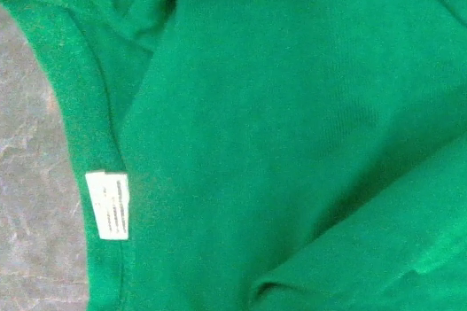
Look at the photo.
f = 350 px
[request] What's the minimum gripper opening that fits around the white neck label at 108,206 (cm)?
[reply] 1.8 cm.
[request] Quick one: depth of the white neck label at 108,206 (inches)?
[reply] 6.2 in.
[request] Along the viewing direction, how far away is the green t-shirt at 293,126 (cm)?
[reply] 13.0 cm.
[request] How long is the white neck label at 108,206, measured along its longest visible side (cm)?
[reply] 3.2 cm.
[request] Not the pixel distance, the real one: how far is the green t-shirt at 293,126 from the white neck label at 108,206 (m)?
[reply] 0.090 m.
